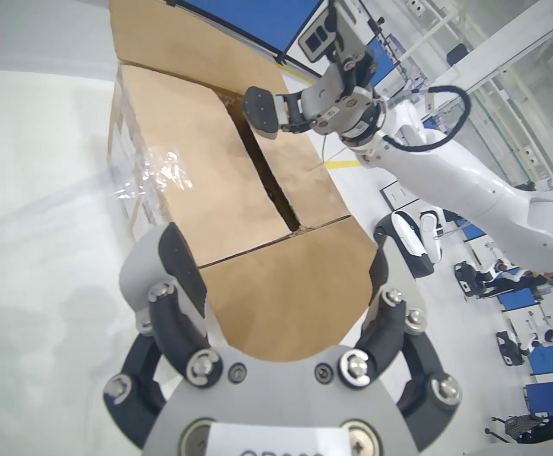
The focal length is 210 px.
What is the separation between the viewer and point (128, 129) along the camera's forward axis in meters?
0.206

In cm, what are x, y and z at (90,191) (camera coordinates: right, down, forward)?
(-27.1, -5.2, 27.7)

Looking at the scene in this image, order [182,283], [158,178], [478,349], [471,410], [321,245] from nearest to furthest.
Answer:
1. [182,283]
2. [158,178]
3. [321,245]
4. [471,410]
5. [478,349]

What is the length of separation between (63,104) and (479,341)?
493.4cm

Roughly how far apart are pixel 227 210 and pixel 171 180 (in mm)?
58

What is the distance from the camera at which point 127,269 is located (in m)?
0.081

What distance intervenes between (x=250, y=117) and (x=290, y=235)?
140 millimetres

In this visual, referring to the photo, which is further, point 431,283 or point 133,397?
point 431,283

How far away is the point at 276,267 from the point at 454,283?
14.799 ft

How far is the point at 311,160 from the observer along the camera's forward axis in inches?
15.52

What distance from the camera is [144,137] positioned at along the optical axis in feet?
0.608

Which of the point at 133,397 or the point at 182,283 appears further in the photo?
the point at 182,283

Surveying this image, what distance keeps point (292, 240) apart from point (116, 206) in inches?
10.33

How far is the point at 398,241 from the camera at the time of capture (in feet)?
6.599

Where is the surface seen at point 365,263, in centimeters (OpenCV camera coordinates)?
(12.2, 5.2, 30.3)

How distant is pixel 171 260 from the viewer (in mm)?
91

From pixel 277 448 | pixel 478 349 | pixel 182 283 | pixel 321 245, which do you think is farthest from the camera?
pixel 478 349

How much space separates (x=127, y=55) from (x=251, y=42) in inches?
110.59

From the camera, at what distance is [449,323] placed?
2.648m

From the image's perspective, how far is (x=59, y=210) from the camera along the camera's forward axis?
0.809 ft

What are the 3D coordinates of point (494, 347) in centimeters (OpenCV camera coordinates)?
(386.0, 220.0, 339.8)

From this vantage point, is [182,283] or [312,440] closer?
[312,440]

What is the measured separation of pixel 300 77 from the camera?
288.3 cm
